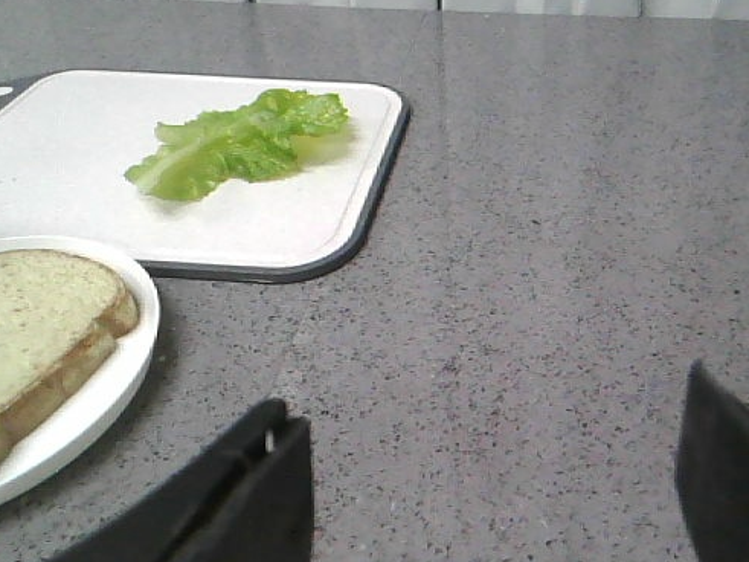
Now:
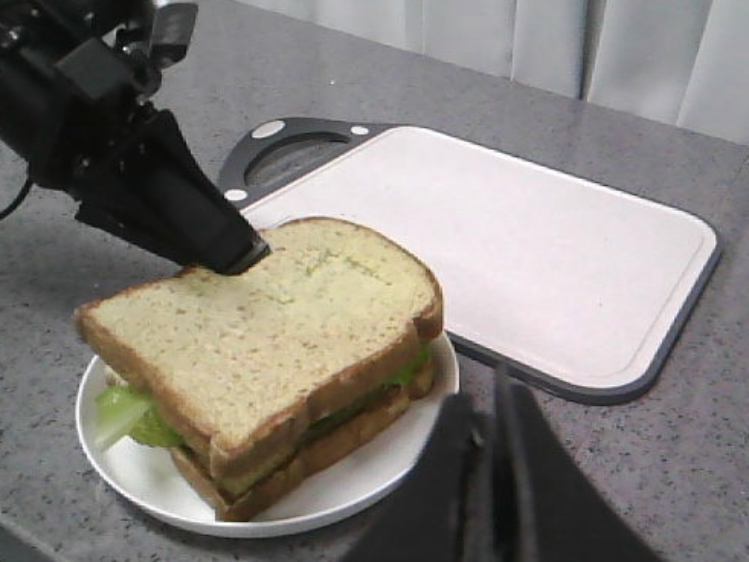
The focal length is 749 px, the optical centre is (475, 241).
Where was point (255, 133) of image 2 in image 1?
out of view
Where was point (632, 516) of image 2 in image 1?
[358, 359]
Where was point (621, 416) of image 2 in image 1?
[337, 280]
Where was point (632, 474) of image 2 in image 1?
[353, 324]
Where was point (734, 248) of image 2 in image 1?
[420, 104]
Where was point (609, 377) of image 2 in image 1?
[319, 250]
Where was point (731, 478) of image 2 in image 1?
[441, 298]
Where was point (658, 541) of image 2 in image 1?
[384, 370]
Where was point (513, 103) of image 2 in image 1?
[178, 22]
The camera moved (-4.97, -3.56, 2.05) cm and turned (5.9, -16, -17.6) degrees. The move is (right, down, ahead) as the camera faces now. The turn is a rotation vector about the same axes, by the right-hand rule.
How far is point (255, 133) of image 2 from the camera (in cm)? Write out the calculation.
Match in image 1: out of view, so can't triangulate
Estimated depth ≈ 61.2 cm
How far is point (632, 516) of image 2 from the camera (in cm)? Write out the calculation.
Match in image 1: (358, 359)
Lens distortion: small
With the camera's turn undone = (358, 359) rotated by (-5.9, 16, 17.6) degrees = (523, 428)
Disparity in x = 523 − 632 = -109 px
Pixels from centre = 523 − 475 = 48 px
Depth = (focal length × move right − pixels from centre × move ahead) / disparity = (749 × (-4.97) − 48 × 2.05) / (-109) = (-3722.53 − 98.4) / (-109) = -3820.93 / (-109) = 35.1 cm
